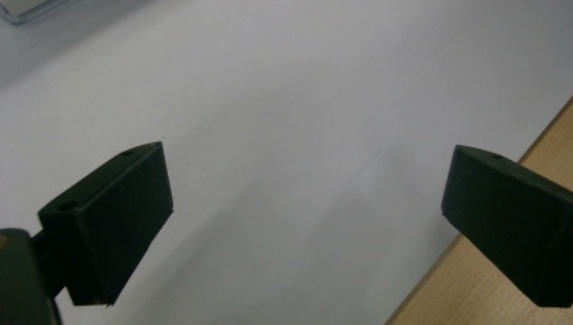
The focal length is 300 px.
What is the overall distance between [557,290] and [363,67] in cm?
12.2

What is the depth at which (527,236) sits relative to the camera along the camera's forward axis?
6.6cm

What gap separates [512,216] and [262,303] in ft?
0.27

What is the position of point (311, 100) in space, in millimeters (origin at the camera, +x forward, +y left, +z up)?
(148, -13, 31)

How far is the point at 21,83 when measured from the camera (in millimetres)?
160

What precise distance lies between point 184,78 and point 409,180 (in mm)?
123

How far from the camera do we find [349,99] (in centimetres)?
14.7

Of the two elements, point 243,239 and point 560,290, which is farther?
point 243,239

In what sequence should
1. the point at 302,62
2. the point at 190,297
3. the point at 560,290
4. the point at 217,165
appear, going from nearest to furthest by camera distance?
the point at 560,290 → the point at 190,297 → the point at 217,165 → the point at 302,62

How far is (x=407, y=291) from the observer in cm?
10.9

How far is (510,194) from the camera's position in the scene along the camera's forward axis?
0.07 metres

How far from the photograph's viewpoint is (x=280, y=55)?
0.16m

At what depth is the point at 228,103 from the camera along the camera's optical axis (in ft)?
0.49

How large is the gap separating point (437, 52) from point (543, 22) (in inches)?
2.60

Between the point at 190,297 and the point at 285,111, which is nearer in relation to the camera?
the point at 190,297

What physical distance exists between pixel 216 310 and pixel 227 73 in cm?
11.3

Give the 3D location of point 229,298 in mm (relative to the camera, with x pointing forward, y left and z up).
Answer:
(110, 21, -51)

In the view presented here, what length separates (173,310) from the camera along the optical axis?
0.358ft

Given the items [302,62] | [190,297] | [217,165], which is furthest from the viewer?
[302,62]

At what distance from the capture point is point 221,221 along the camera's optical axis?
0.403ft

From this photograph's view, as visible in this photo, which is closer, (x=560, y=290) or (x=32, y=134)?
(x=560, y=290)

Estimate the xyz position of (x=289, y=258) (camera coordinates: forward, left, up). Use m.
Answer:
(0.116, -0.001, -0.038)

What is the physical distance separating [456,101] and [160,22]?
170 mm
